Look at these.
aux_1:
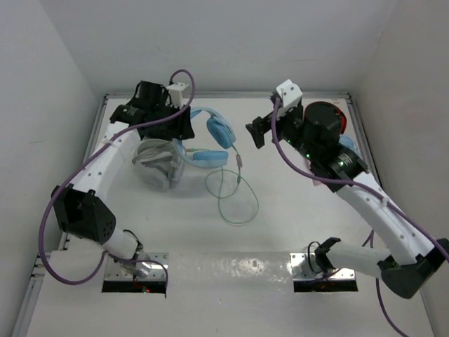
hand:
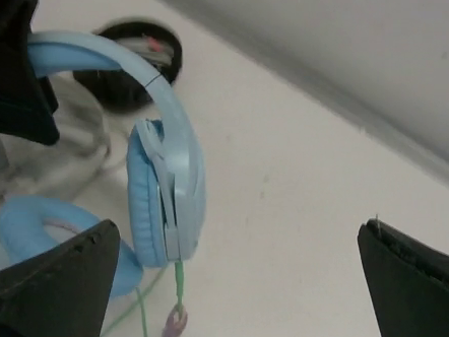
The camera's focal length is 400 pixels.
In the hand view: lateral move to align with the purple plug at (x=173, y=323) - left 8.1 cm
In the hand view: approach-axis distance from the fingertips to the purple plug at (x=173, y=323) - 9.6 cm
